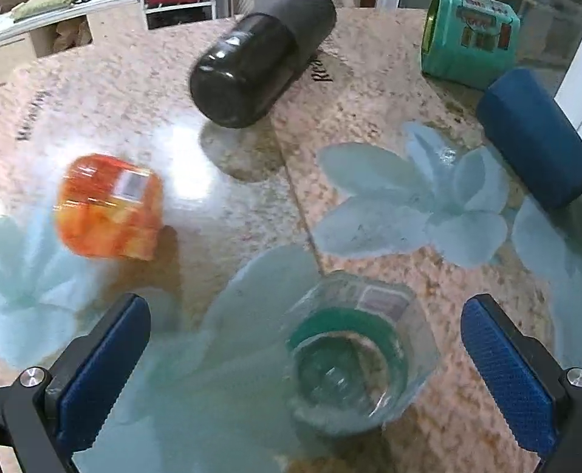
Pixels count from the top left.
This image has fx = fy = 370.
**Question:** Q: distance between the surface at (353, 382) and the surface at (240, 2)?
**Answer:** ~163.4 centimetres

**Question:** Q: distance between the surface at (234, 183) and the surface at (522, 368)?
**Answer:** ~23.4 centimetres

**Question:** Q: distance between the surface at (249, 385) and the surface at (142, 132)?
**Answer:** ~22.8 centimetres

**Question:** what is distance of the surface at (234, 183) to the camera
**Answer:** ~27.3 centimetres

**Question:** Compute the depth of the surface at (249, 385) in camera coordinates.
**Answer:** ~19.6 centimetres

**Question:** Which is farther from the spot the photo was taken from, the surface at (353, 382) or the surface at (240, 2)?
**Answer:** The surface at (240, 2)

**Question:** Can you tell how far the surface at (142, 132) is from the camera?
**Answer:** ~30.2 centimetres

